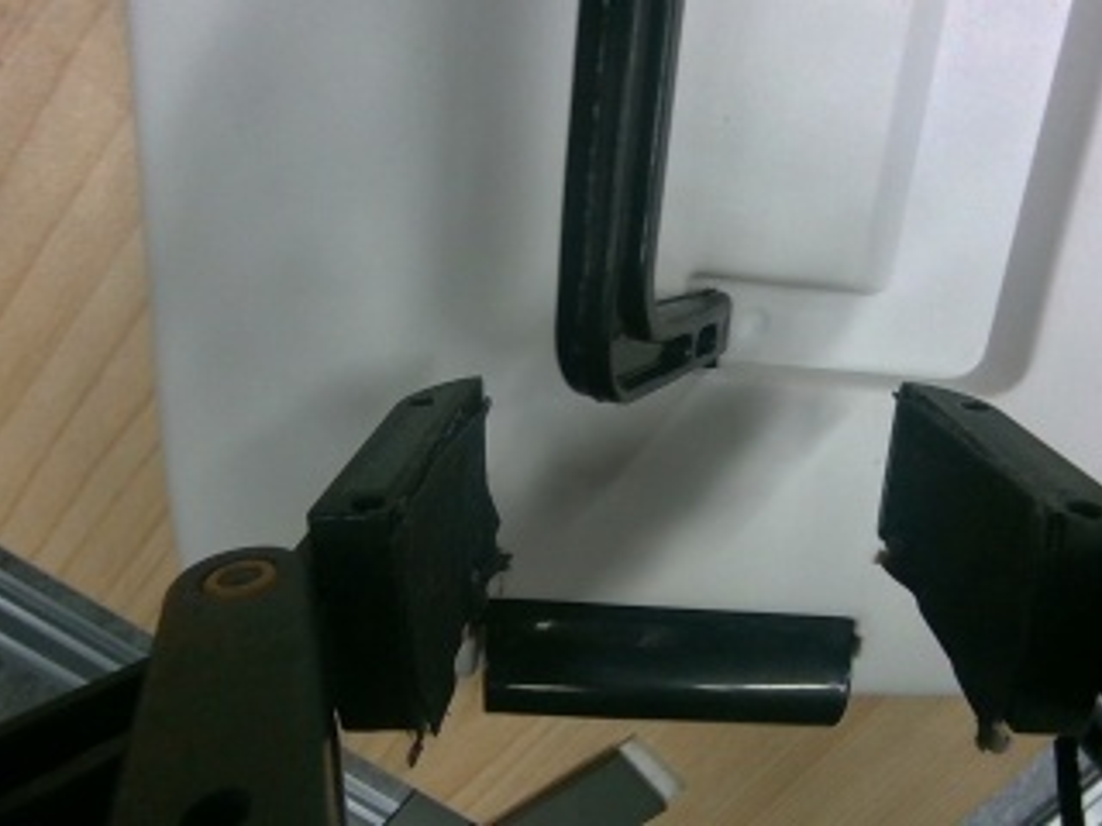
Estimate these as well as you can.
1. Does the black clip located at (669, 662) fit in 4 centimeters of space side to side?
Yes.
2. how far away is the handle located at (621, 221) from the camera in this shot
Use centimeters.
7.7 centimeters.
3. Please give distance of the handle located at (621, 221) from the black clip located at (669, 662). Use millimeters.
88 millimeters.
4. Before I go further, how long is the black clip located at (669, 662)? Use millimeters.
68 millimeters.
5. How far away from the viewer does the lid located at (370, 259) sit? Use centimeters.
11.6 centimeters.
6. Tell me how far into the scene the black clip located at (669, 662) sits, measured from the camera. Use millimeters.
136 millimeters.
